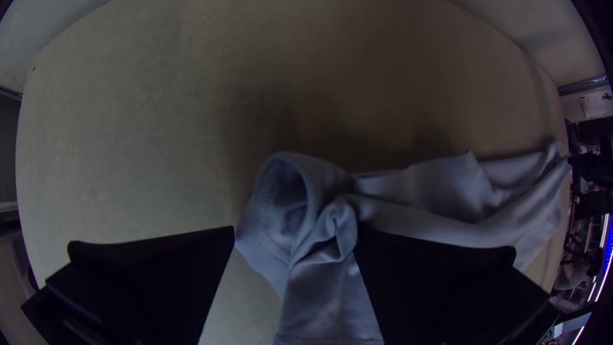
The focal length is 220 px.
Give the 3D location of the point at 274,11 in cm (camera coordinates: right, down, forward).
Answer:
(-1.4, -12.0, 12.9)

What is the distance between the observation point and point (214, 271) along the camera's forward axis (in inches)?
3.42

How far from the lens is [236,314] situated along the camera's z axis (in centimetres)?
12.5

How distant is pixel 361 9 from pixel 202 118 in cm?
15.2

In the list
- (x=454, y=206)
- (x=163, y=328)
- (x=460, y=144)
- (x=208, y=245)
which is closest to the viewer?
(x=163, y=328)

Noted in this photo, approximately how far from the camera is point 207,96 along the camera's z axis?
12.4 cm

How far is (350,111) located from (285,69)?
49 mm

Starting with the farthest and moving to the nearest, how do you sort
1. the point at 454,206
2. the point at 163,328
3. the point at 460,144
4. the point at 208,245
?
1. the point at 460,144
2. the point at 454,206
3. the point at 208,245
4. the point at 163,328

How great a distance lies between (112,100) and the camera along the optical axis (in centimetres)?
11.5

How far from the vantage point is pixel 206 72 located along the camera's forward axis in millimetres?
124

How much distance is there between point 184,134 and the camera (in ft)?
0.401

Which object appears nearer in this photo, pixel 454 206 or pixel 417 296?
pixel 417 296

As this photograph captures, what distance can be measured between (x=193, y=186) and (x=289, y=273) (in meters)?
0.074

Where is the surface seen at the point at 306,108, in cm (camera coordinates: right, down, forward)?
(0.8, -4.1, 13.1)

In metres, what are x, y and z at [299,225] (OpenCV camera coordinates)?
(0.003, 0.023, 0.100)

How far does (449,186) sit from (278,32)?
152mm

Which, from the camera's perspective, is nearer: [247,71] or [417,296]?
[417,296]

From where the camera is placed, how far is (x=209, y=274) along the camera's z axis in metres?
0.082

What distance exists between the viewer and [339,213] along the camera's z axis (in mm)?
93

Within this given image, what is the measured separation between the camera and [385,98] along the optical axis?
5.44 inches

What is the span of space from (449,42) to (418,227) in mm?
192

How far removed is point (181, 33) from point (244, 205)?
0.434 ft

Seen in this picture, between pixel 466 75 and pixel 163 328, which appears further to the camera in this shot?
pixel 466 75
